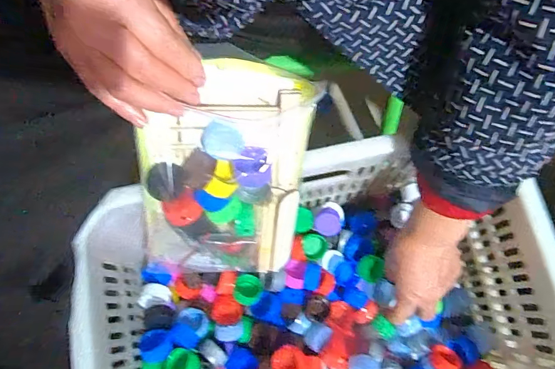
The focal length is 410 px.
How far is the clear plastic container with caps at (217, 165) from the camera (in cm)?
35.8
